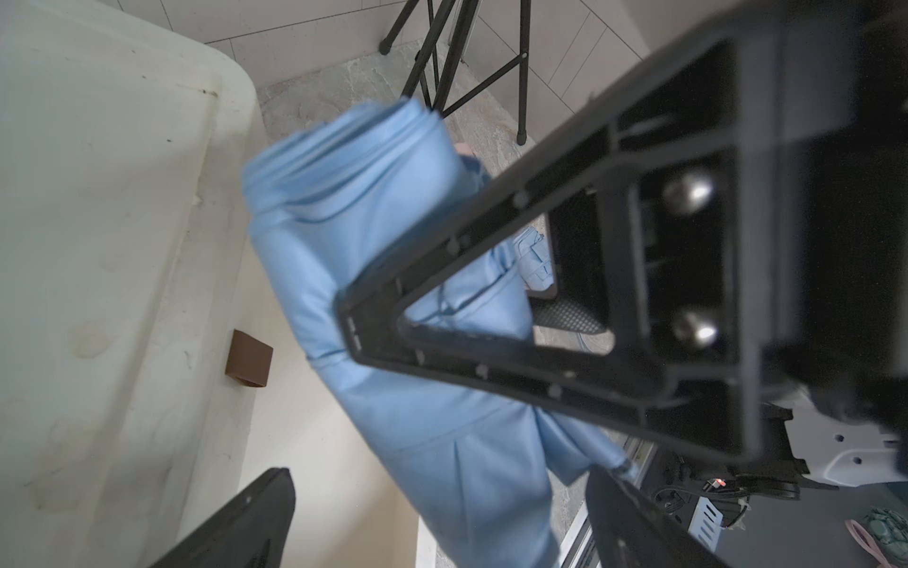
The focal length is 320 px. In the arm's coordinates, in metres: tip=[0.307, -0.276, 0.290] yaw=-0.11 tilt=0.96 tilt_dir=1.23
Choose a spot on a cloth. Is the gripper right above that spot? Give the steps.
Cloth: at (342, 186)
Where the gripper would land: (441, 477)
Error right in the picture ~ -0.038 m
Error up in the picture ~ 0.058 m
Picture right, in the arm's axes = (cos(yaw), sin(yaw)) = (cos(-0.11), sin(-0.11)) = (0.994, -0.110)
Picture up, in the arm's axes = (-sin(yaw), cos(yaw)) = (0.110, 0.994)
Move = error right * picture right + error up * picture up = -0.038 * (0.994, -0.110) + 0.058 * (0.110, 0.994) = (-0.031, 0.062) m
Goal = tip + move = (0.307, -0.276) + (-0.031, 0.062) = (0.276, -0.214) m
Length of the move = sqrt((-0.031)**2 + 0.062**2) = 0.069 m
Lined up (within 0.02 m)? 0.069 >= 0.02, so no
